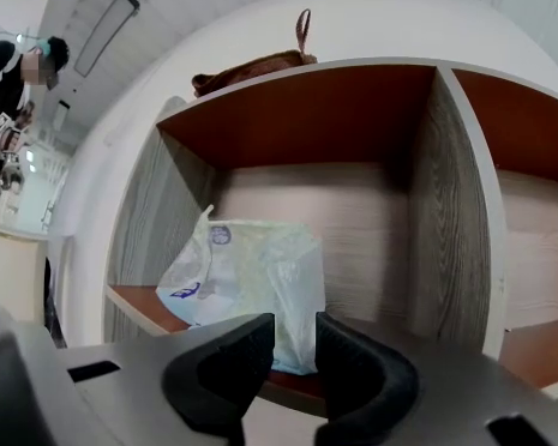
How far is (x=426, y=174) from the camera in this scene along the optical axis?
131 millimetres

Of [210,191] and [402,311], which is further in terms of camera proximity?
[210,191]

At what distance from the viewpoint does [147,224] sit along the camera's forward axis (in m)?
0.205

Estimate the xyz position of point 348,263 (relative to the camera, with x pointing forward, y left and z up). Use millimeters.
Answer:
(197, -80, -47)

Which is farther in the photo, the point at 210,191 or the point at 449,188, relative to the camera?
the point at 210,191

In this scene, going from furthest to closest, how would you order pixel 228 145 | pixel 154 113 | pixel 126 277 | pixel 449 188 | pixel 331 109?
pixel 154 113, pixel 228 145, pixel 126 277, pixel 331 109, pixel 449 188

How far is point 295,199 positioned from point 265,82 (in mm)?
146

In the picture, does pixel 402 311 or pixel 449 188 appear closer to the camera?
pixel 449 188

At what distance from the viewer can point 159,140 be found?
206 millimetres

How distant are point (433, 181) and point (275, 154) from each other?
0.188 metres

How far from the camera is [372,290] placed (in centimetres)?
17.9

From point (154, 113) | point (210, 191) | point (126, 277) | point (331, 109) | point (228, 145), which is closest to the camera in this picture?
point (331, 109)

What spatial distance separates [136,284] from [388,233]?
1.015 ft

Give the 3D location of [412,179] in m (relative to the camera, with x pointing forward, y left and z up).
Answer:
(0.173, -0.151, 0.050)

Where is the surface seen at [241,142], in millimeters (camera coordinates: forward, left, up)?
(222, 49, 105)

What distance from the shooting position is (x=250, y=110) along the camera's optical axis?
0.547ft

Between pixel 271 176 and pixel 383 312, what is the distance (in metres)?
0.230

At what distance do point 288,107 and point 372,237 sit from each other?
0.546 feet

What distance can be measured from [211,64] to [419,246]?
2.699 feet

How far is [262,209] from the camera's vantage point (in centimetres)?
25.8

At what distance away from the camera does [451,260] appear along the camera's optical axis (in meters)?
0.086

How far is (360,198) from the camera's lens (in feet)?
0.685

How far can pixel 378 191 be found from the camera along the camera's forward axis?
0.202 meters
